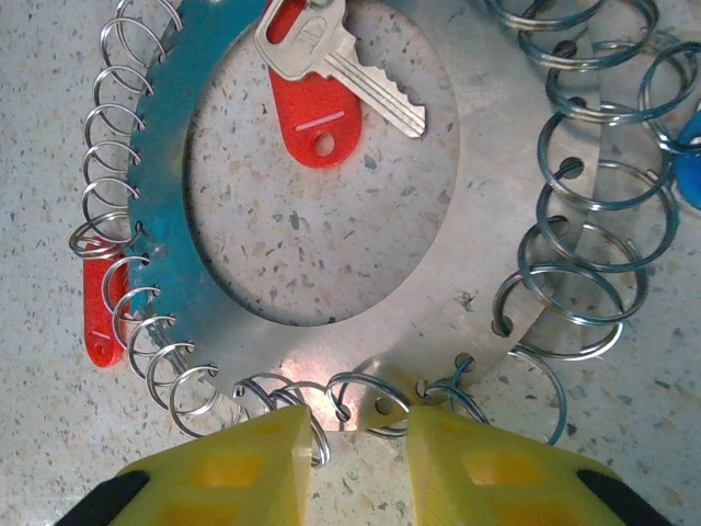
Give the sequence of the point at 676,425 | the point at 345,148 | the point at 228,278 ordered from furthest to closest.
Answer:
the point at 228,278 > the point at 345,148 > the point at 676,425

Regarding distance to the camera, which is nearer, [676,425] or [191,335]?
[676,425]

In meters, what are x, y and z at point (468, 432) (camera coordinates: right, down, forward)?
(0.021, 0.029, 0.075)

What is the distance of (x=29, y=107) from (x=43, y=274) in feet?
0.238

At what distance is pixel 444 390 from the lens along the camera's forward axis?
0.097 meters

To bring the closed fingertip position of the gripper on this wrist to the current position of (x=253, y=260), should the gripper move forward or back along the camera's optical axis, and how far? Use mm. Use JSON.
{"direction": "forward", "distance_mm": 32}

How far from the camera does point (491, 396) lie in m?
0.094

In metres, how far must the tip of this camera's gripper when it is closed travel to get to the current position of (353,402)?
0.016

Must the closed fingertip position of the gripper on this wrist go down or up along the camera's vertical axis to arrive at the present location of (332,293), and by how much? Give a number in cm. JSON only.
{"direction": "up", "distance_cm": 2.8}

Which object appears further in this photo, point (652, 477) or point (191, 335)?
point (191, 335)

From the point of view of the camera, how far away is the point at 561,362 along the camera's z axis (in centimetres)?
8.7

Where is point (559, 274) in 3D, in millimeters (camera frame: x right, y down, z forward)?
(42, 1, 87)

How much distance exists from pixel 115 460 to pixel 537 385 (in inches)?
6.00

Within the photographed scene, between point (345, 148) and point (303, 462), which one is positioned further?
point (345, 148)

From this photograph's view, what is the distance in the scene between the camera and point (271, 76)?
118 mm

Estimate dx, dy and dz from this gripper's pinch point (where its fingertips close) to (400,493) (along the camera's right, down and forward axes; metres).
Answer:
(0.010, 0.021, 0.012)

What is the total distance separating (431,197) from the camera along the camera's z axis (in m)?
0.100

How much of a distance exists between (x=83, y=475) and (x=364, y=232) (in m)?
0.155

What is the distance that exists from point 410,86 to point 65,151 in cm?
14.6

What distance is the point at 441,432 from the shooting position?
0.248 ft

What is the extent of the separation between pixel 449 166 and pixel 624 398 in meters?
0.059

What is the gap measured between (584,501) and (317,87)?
0.103m

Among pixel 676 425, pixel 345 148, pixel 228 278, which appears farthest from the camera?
pixel 228 278

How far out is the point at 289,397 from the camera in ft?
0.385

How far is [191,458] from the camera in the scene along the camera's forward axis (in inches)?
2.68

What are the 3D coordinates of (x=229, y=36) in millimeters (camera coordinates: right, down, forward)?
(-37, -69, 127)

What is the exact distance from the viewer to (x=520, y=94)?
0.090m
